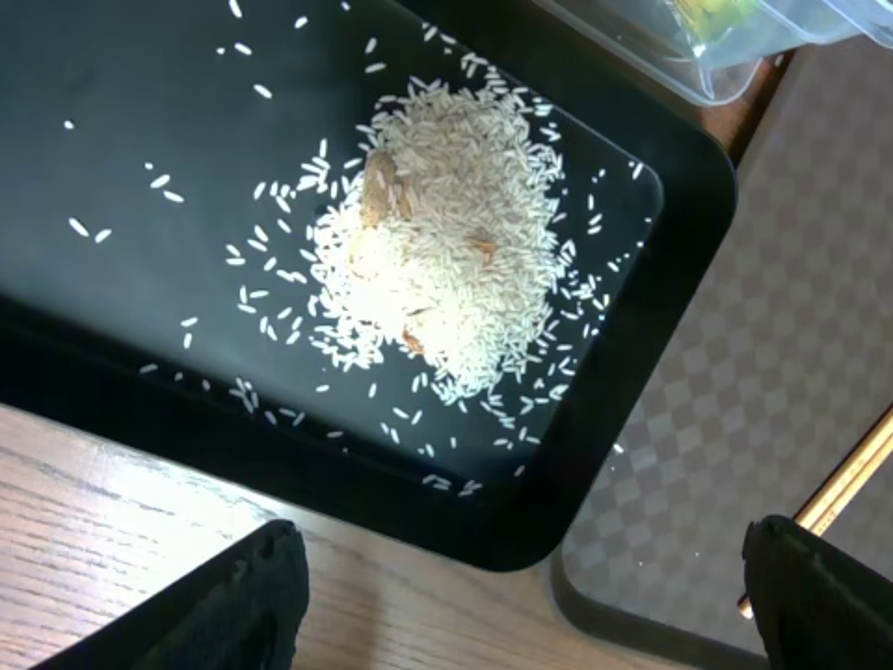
What's the remaining forward stroke to the black tray at pixel column 47, row 324? -> 12.2 cm
Is the black tray at pixel column 47, row 324 sitting left or right of the fingertips? -> left
